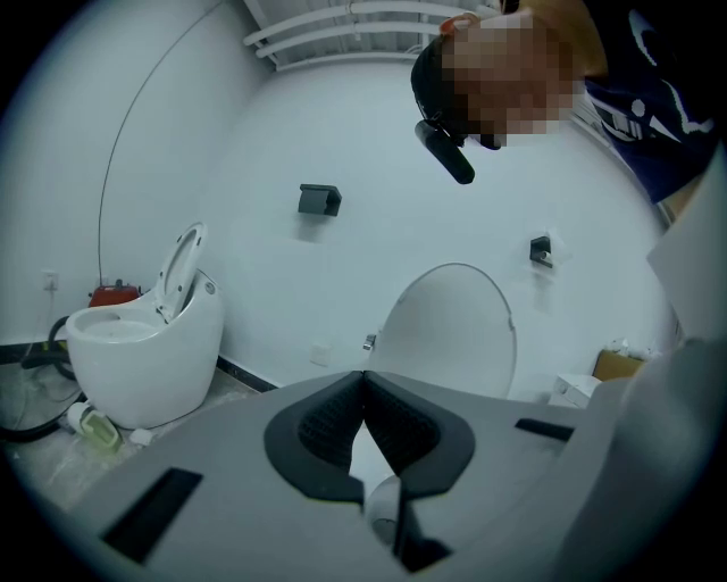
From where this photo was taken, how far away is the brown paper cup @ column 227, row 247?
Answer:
Not found
Which has the larger distance to the camera, point column 247, row 372 or the raised lid @ column 445, row 331?
Answer:
Point column 247, row 372
